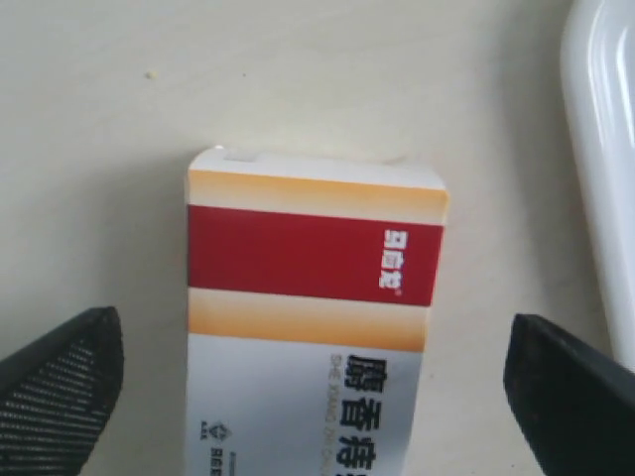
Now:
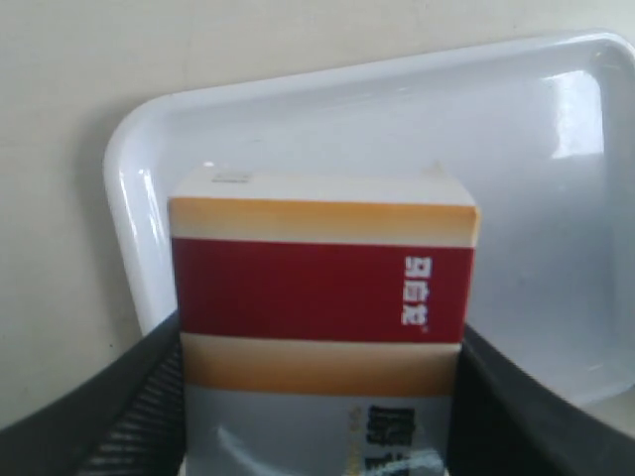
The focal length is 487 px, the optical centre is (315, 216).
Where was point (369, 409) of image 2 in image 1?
moved
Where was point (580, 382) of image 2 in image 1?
out of view
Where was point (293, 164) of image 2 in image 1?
out of view
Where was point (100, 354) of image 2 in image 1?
hidden
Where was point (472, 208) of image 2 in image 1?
moved
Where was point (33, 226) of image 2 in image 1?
[440, 159]
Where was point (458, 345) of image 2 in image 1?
on the gripper
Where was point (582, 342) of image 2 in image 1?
out of view
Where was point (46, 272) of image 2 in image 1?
[456, 222]
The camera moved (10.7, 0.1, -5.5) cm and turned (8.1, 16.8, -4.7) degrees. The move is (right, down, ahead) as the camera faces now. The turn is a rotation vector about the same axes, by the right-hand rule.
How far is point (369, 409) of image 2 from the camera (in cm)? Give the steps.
Same point in image 1: it moved, so can't triangulate
Estimated depth ≈ 10.3 cm
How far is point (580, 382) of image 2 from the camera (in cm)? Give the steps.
Same point in image 1: out of view, so can't triangulate
Estimated depth ≈ 27.7 cm
